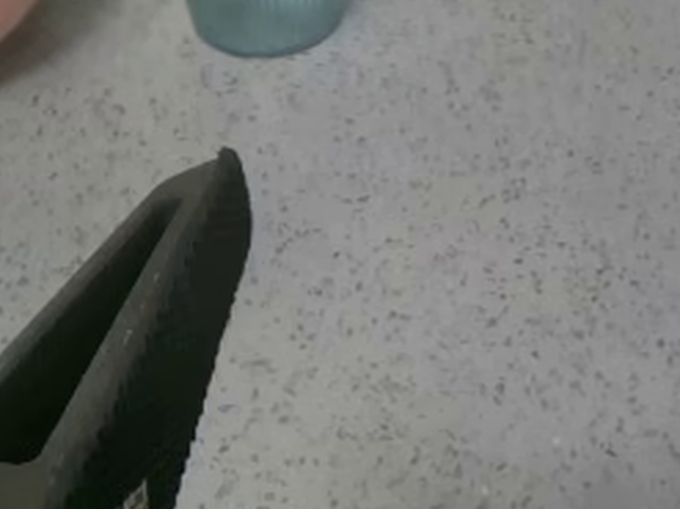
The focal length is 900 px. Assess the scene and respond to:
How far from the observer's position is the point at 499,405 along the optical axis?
0.962ft

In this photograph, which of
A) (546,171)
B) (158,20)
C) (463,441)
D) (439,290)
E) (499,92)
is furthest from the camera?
(158,20)

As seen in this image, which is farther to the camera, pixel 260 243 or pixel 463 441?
pixel 260 243

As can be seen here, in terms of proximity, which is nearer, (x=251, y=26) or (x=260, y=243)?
(x=260, y=243)

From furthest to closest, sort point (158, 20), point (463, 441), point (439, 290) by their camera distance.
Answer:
1. point (158, 20)
2. point (439, 290)
3. point (463, 441)

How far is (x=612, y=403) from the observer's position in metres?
0.29

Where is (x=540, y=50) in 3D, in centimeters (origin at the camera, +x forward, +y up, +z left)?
(41.6, 9.7, -9.6)

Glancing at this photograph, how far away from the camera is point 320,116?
15.51 inches

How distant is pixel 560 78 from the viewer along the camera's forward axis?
40.1 cm

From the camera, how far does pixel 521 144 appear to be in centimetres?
37.5

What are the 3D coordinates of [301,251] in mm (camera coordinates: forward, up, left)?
(344, 1, 13)

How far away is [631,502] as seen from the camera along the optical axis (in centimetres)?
26.7

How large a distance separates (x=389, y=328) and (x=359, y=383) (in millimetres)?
24

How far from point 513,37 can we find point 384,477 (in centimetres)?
23.6

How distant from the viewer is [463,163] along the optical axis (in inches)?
14.56

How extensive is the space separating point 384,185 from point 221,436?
0.12m

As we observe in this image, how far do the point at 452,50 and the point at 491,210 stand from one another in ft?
0.34

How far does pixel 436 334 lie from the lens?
314 millimetres

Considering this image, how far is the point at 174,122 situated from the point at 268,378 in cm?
14.0

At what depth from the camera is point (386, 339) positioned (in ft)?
1.03

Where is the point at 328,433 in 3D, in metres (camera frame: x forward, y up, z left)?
(0.293, -0.057, 0.002)

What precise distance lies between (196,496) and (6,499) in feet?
0.70

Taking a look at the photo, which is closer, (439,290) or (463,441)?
(463,441)
